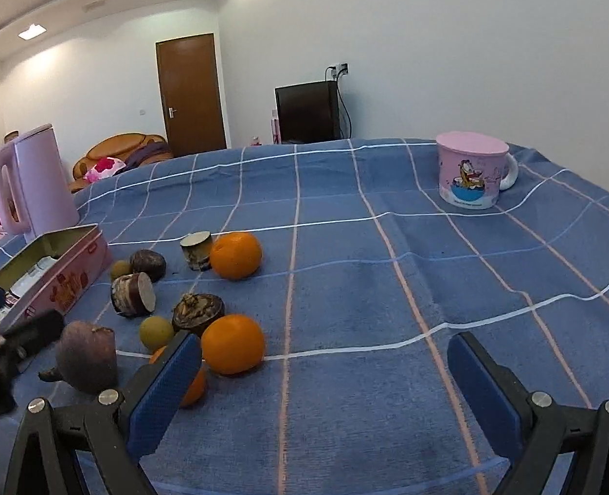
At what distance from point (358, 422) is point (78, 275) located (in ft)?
0.983

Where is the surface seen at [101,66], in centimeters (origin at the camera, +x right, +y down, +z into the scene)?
(-284.1, -245.4, 283.4)

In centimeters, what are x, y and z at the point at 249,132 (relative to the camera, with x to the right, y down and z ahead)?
(-66.3, -135.8, 333.1)

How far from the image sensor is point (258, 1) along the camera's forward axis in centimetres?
213.1

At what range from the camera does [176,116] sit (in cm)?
368.6

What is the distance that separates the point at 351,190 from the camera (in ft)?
1.380

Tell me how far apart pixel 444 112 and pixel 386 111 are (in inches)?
14.56

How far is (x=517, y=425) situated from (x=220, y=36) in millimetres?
4703

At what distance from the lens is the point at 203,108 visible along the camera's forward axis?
3834 millimetres

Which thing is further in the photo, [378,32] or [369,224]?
[378,32]

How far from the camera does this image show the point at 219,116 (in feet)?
13.138

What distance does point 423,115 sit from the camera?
1162mm

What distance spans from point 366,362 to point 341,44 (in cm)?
180.5

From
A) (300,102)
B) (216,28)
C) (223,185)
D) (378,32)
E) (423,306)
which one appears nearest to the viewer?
(423,306)

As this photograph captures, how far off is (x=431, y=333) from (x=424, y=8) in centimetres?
135.5

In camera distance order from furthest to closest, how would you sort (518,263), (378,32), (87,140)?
1. (87,140)
2. (378,32)
3. (518,263)

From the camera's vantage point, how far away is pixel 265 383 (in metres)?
0.158

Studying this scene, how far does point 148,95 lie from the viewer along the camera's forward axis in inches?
132.15

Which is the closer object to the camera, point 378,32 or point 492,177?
point 492,177

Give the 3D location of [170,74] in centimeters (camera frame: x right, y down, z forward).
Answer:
(-191.9, -241.1, 339.4)

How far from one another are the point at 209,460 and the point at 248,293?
0.454ft

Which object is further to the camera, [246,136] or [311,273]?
[246,136]

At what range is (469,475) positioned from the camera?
0.089m
